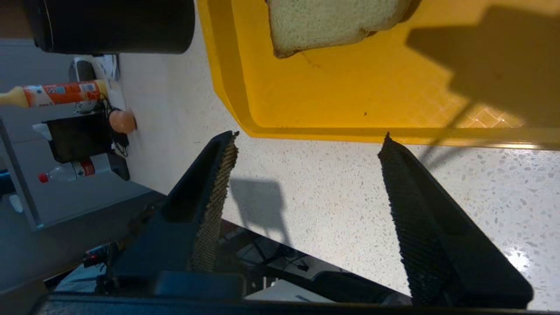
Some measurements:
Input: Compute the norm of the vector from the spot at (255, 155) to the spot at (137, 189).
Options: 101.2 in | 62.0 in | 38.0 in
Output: 62.0 in
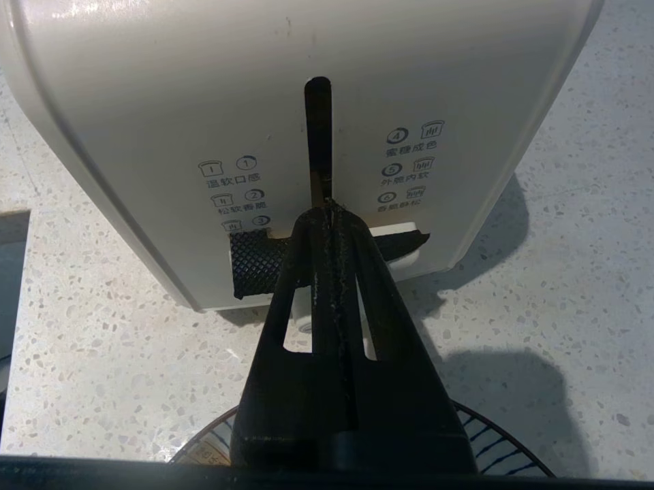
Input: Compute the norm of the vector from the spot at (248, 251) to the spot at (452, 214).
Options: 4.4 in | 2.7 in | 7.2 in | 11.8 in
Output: 2.7 in
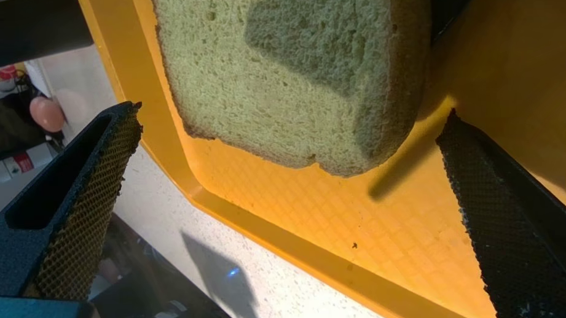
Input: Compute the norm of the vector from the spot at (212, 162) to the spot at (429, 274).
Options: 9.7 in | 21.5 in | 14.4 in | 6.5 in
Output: 6.5 in
